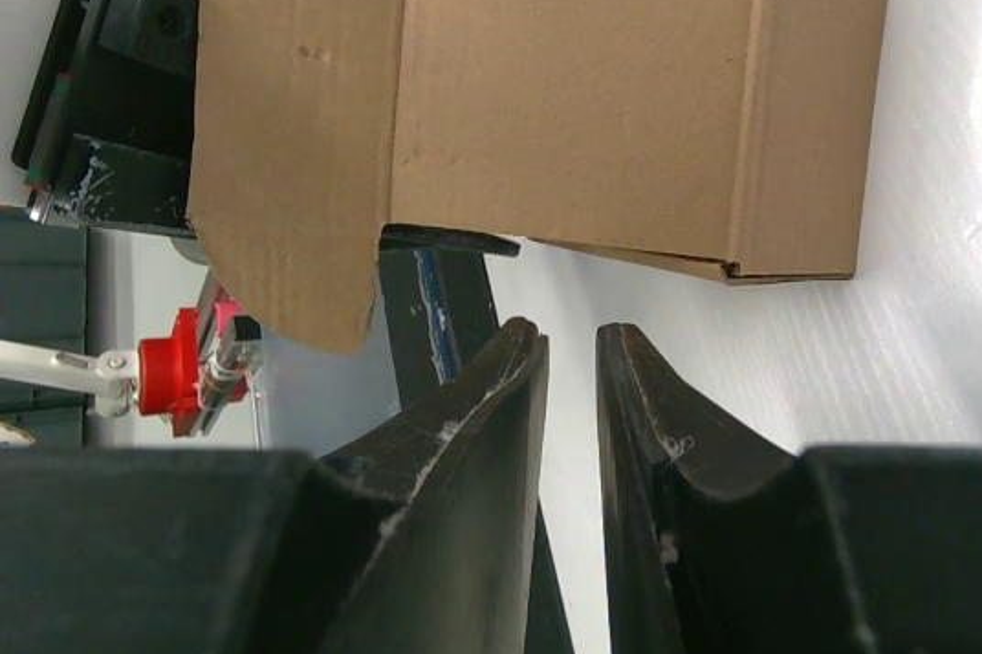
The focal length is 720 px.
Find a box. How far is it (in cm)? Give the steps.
Position in the image: (605, 32)
Edge pixels: (196, 81), (874, 81)
Size in the image = 874 − 196 = 678 px
Actual size ≈ 17.6 cm
Distance from the camera = focal length × actual size ÷ size in the image = 720 × 17.6 ÷ 678 = 18.7 cm
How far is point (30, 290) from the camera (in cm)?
194.8
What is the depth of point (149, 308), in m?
2.118
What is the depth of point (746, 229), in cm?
17.1
